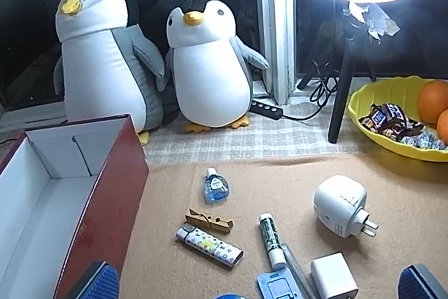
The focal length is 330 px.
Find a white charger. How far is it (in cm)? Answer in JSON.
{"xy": [334, 282], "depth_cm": 30.8}
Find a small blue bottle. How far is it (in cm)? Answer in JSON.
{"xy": [215, 185], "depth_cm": 42.6}
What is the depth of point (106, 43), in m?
0.44
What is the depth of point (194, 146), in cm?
52.2
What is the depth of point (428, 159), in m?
0.43
